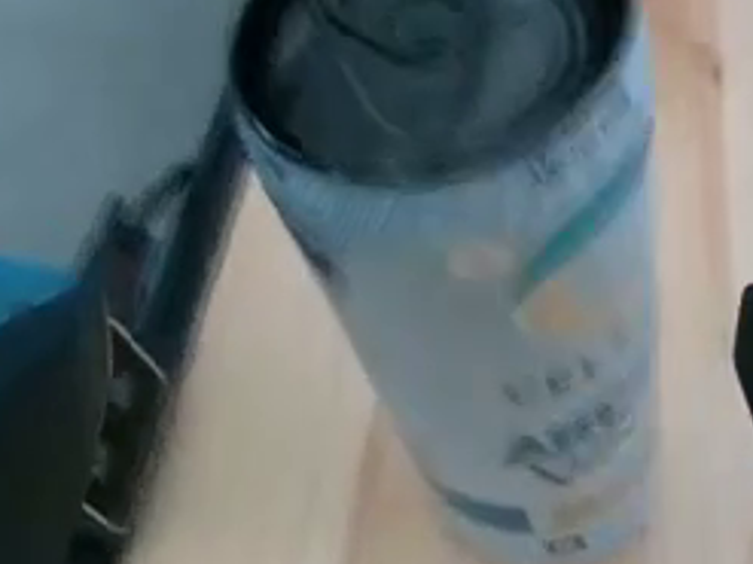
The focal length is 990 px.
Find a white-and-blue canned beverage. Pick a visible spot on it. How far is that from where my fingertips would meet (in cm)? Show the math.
Where the fingertips would meet: at (437, 319), depth ≈ 10.9 cm
White-and-blue canned beverage: at (443, 50), depth ≈ 13.3 cm
Forward = object depth − fingertip depth = 13.3 − 10.9 = 2.4 cm
Right of the fingertips ≈ 0.3 cm
Down from the fingertips ≈ -3.2 cm
Straight-line distance = √(forward² + right² + down²) = √(2.4² + 0.3² + (-3.2)²) = 4.0 cm
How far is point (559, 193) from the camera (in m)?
0.13
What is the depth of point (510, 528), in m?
0.20
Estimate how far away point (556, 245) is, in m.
0.13
